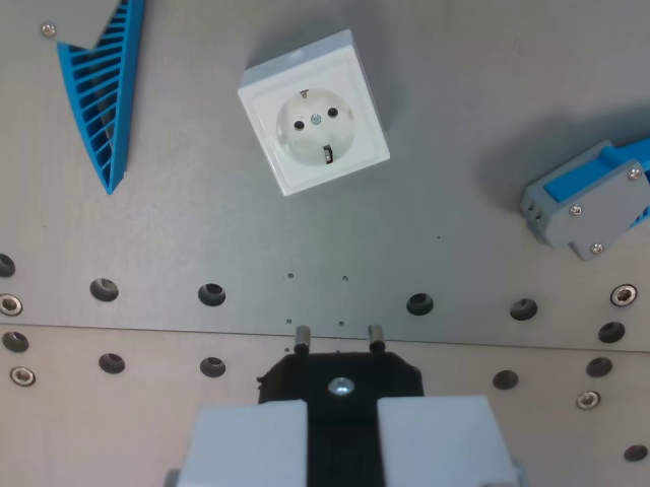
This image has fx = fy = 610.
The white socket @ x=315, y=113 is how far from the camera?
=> The white socket @ x=315, y=113 sits about 32.3 cm away.
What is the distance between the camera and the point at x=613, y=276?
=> About 41.1 cm.
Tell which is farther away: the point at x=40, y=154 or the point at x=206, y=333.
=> The point at x=206, y=333 is further away.
